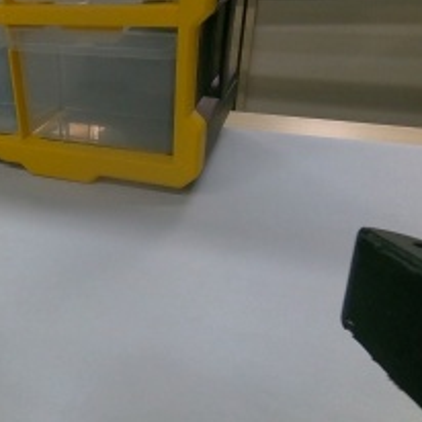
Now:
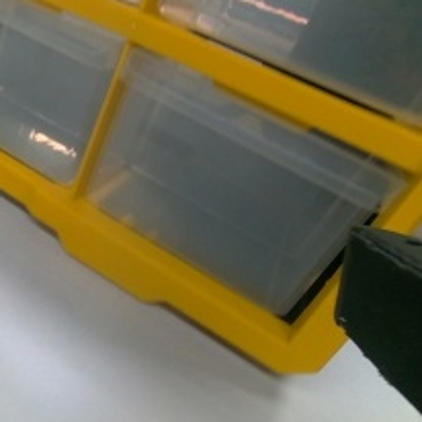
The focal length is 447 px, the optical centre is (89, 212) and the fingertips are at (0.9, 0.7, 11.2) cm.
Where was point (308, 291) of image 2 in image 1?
[174, 130]
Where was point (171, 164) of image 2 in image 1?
[87, 96]
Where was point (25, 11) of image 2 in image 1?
out of view
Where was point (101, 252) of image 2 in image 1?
[52, 163]
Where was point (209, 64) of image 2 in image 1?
[57, 17]
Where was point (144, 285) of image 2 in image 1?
[84, 172]
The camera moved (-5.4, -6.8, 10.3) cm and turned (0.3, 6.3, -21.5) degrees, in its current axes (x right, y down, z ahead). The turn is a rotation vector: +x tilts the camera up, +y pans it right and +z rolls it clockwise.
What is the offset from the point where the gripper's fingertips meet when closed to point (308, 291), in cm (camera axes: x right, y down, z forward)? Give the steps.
Match in image 1: (174, 130)
Lens distortion: small
Without the rotation = (174, 130) rotated by (-0.3, -6.3, 21.5) degrees = (148, 161)
Shift in x = 148 − 308 = -160 px
Pixels from centre = 148 − 89 = 59 px
Depth = (focal length × move right − pixels from centre × move ahead) ÷ shift = (447 × (-5.4) − 59 × 10.3) ÷ (-160) = (-2413.8 − 607.7) ÷ (-160) = -3021.5 ÷ (-160) = 18.9 cm
Right of the camera = (x − centre x) × depth ÷ focal length = (308 − 89) × 18.9 ÷ 447 = 9.3 cm
Down from the camera = (y − centre y) × depth ÷ focal length = (291 − 212) × 18.9 ÷ 447 = 3.3 cm
Offset = (right, down, depth) − fingertips = (9.3, 3.3, 18.9) − (0.9, 0.7, 11.2) = (8.4, 2.6, 7.7) cm
If I closed now, would that point be between the fingertips? no
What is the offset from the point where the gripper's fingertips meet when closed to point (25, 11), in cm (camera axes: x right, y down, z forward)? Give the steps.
Match in image 1: out of view, so can't triangulate
Depth by eye ≈ 20.3 cm
Right of the camera = (x − centre x) × depth ÷ focal length = (25 − 89) × 20.3 ÷ 447 = -2.9 cm
Down from the camera = (y − centre y) × depth ÷ focal length = (11 − 212) × 20.3 ÷ 447 = -9.1 cm
Offset = (right, down, depth) − fingertips = (-2.9, -9.1, 20.3) − (0.9, 0.7, 11.2) = (-3.8, -9.8, 9.1) cm
If I closed now, would that point be between the fingertips? no
